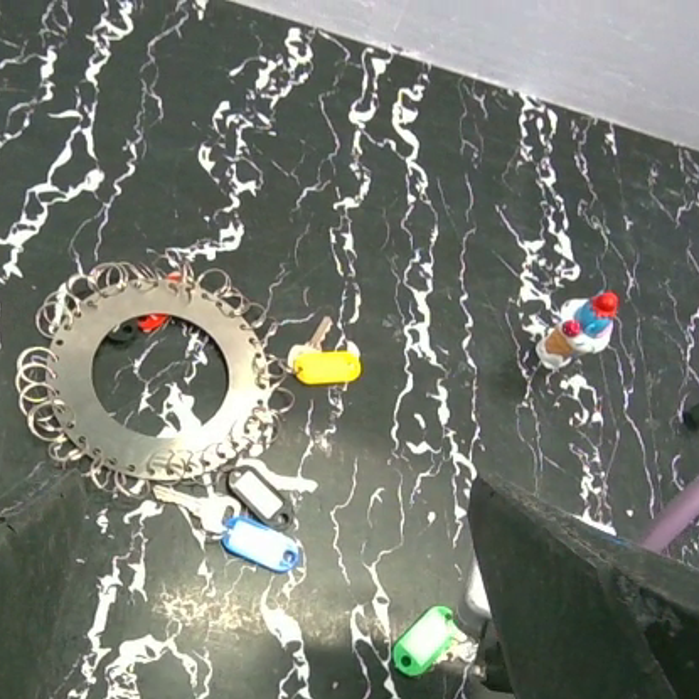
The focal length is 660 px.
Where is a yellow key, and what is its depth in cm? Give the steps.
Location: (320, 366)
Edge pixels: (293, 370), (359, 365)
Size in pixels = sqrt((359 - 293)^2 + (370 - 365)^2) = 66 px
True size: about 4.7 cm
Depth = focal length * true size / size in pixels = 660 * 4.7 / 66 = 47.0 cm
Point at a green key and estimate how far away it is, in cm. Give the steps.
Location: (418, 649)
Edge pixels: (398, 669), (451, 615)
Size in pixels = sqrt((451 - 398)^2 + (669 - 615)^2) = 76 px
True size: about 4.7 cm
Depth = focal length * true size / size in pixels = 660 * 4.7 / 76 = 40.8 cm
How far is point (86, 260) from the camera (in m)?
0.446
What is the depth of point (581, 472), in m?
0.471
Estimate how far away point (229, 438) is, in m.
0.414
